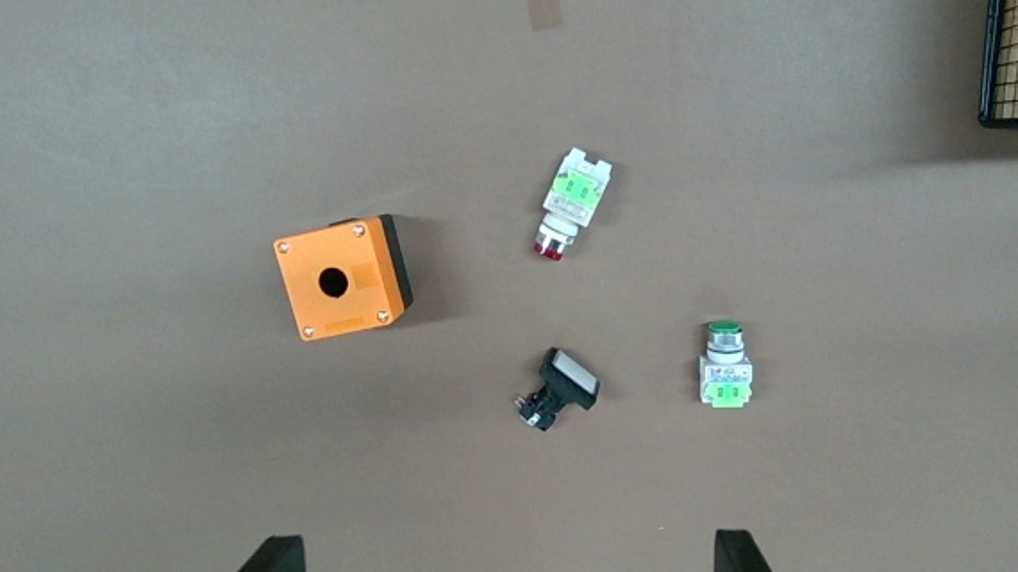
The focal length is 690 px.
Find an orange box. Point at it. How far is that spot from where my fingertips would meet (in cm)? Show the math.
Where the fingertips would meet: at (515, 548), depth ≈ 16.4 cm
Orange box: at (345, 270), depth ≈ 49.4 cm
Forward = object depth − fingertip depth = 49.4 − 16.4 = 33.0 cm
Right of the fingertips ≈ -14.2 cm
Down from the fingertips ≈ -7.4 cm
Total distance = √(forward² + right² + down²) = √(33.0² + (-14.2)² + (-7.4)²) = 36.7 cm
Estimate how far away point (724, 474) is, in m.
0.582
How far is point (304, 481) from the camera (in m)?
0.599
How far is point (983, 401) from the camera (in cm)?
55.9
